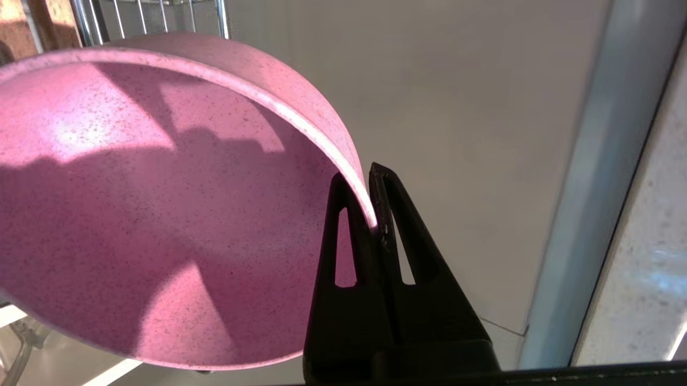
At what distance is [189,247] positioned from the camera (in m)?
0.17

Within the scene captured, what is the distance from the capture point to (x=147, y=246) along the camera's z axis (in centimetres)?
16.5

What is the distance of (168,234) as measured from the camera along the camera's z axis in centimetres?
17.1
